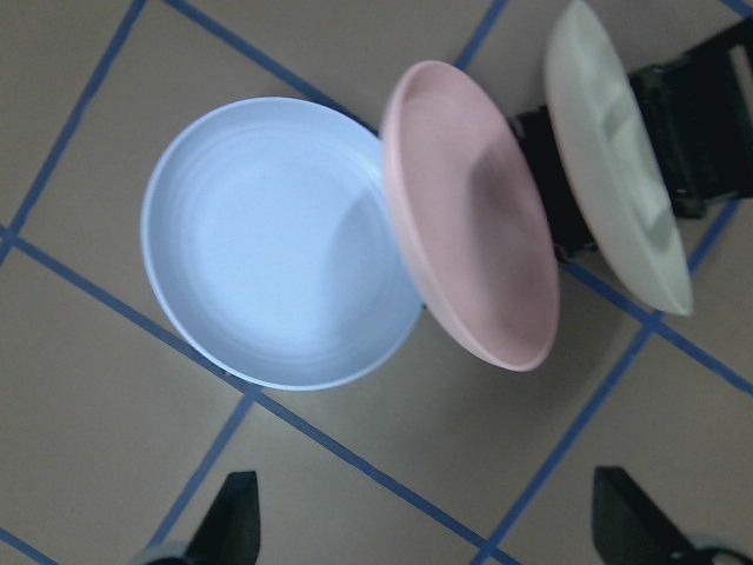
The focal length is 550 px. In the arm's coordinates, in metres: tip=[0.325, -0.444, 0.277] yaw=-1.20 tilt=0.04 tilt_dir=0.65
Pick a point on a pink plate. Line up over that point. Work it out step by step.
Pink plate: at (472, 218)
Going straight down, the gripper lands at: (403, 338)
Error right in the image: about 0.049 m
Error up in the image: about 0.086 m
Image right, in the arm's axes = (cos(yaw), sin(yaw)) = (cos(-1.20), sin(-1.20)) = (0.362, -0.932)
Image up, in the arm's axes = (-sin(yaw), cos(yaw)) = (0.932, 0.362)
Move = error right * image right + error up * image up = 0.049 * (0.362, -0.932) + 0.086 * (0.932, 0.362) = (0.098, -0.015) m
Target = tip + move = (0.325, -0.444) + (0.098, -0.015) = (0.423, -0.459) m
Distance to move = sqrt(0.098^2 + (-0.015)^2) = 0.099 m
Already lined up (within 0.02 m)? 0.099 >= 0.02, so no
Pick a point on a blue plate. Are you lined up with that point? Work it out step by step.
Blue plate: at (278, 240)
Going straight down, the gripper lands at: (403, 338)
Error right in the image: about -0.097 m
Error up in the image: about 0.074 m
Image right, in the arm's axes = (cos(yaw), sin(yaw)) = (cos(-1.20), sin(-1.20)) = (0.362, -0.932)
Image up, in the arm's axes = (-sin(yaw), cos(yaw)) = (0.932, 0.362)
Move = error right * image right + error up * image up = -0.097 * (0.362, -0.932) + 0.074 * (0.932, 0.362) = (0.034, 0.117) m
Target = tip + move = (0.325, -0.444) + (0.034, 0.117) = (0.359, -0.327) m
Distance to move = sqrt(0.034^2 + 0.117^2) = 0.122 m
Lined up (within 0.02 m)? 0.122 >= 0.02, so no
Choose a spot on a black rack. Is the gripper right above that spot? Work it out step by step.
Black rack: at (706, 130)
Going straight down, the gripper lands at: (403, 338)
Error right in the image: about 0.233 m
Error up in the image: about 0.151 m
Image right, in the arm's axes = (cos(yaw), sin(yaw)) = (cos(-1.20), sin(-1.20)) = (0.362, -0.932)
Image up, in the arm's axes = (-sin(yaw), cos(yaw)) = (0.932, 0.362)
Move = error right * image right + error up * image up = 0.233 * (0.362, -0.932) + 0.151 * (0.932, 0.362) = (0.225, -0.162) m
Target = tip + move = (0.325, -0.444) + (0.225, -0.162) = (0.550, -0.606) m
Distance to move = sqrt(0.225^2 + (-0.162)^2) = 0.277 m
Lined up (within 0.02 m)? 0.277 >= 0.02, so no
